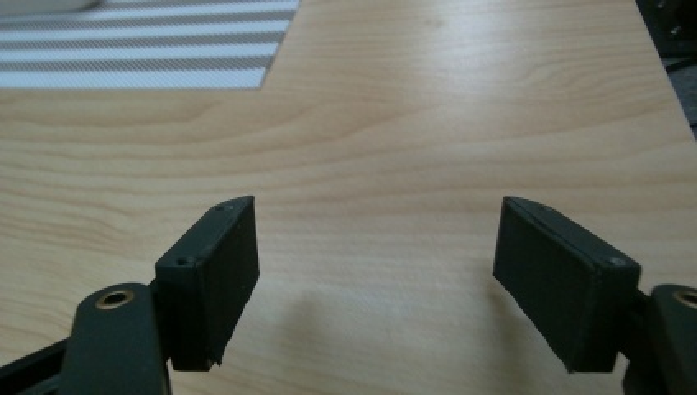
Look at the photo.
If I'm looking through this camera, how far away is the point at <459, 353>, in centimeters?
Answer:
10.1 centimeters
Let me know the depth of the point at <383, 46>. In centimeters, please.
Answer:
18.2 centimeters
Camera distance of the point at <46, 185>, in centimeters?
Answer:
16.6 centimeters
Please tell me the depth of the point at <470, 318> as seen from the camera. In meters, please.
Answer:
0.106 meters
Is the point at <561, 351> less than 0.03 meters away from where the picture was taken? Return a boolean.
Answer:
false
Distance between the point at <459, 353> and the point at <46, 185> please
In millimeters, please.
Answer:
191 millimeters
